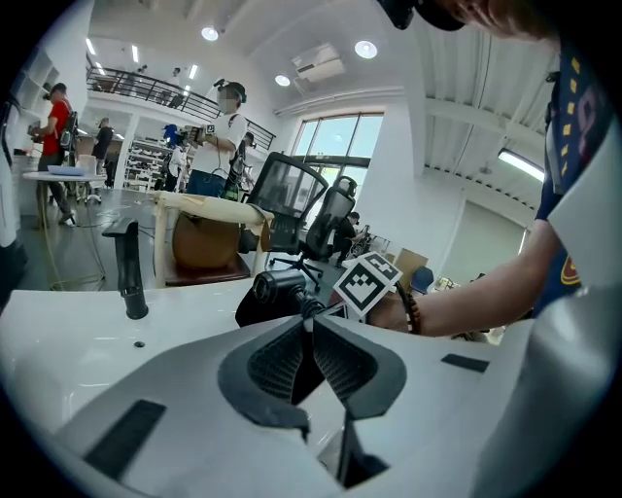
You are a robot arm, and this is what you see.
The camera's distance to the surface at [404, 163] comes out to 9 ft.
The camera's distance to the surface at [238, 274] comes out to 2 ft.
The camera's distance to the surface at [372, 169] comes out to 11 ft.
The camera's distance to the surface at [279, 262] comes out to 6 ft.
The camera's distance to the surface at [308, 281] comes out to 6 ft.
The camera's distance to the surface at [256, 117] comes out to 15 ft.
